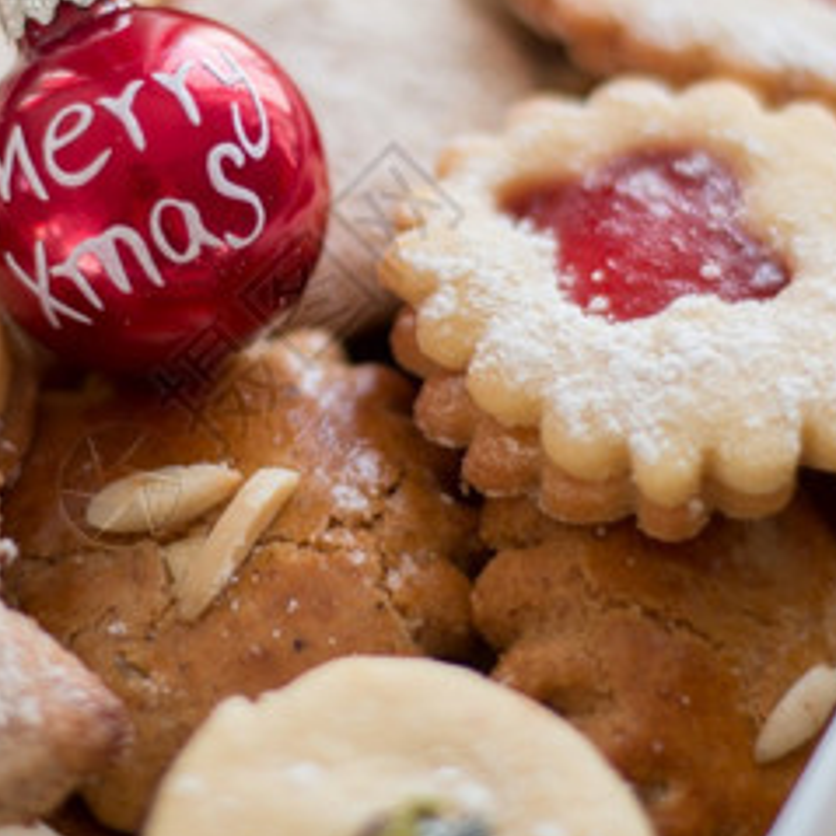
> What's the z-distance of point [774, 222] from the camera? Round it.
Close to 27 cm.
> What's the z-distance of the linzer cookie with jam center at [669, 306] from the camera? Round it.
Close to 26 cm.
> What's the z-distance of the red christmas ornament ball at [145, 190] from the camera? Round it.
Close to 25 cm.
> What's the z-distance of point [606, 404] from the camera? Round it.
Close to 25 cm.
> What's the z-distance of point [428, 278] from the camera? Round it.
Close to 26 cm.
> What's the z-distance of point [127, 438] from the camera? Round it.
Close to 27 cm.
